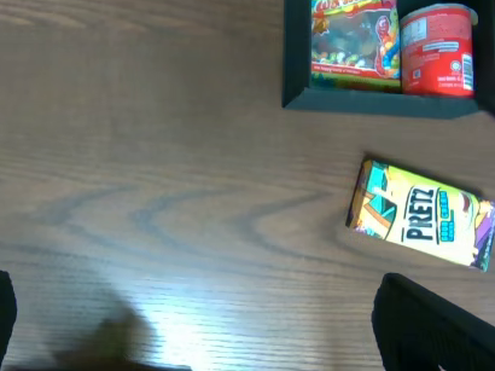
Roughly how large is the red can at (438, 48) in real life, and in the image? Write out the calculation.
Physical size: about 9.5 cm
Edges: (438, 4), (438, 94)
Size in the image = 94 - 4 = 90 px
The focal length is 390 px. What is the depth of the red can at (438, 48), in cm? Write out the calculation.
Depth = focal length * physical size / size in the image = 390 * 9.5 / 90 = 41.2 cm
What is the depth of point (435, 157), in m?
0.457
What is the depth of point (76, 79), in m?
0.449
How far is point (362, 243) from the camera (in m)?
0.440
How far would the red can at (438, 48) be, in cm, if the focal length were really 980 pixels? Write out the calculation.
Depth = focal length * physical size / size in the image = 980 * 9.5 / 90 = 103.4 cm
